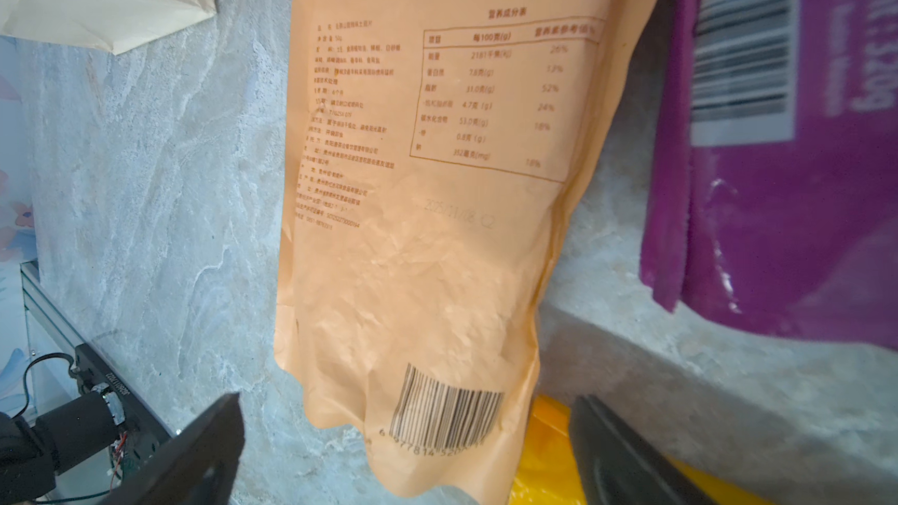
<question>Going straight to the orange-tan pouch from the purple pack, does the wrist move toward the image's right or left side?
A: left
B: right</question>
<answer>A</answer>
<question>Counting objects from the left edge of the photo, would the orange-tan pouch be counted before the purple pack?
A: yes
B: no</question>
<answer>A</answer>
<question>Pulled directly away from the camera, would the purple pack lead the way ahead of the orange-tan pouch?
A: yes
B: no</question>
<answer>B</answer>
<question>A robot reported the purple pack as the more distant object compared with the orange-tan pouch. Was that report accurate?
A: no
B: yes</question>
<answer>A</answer>
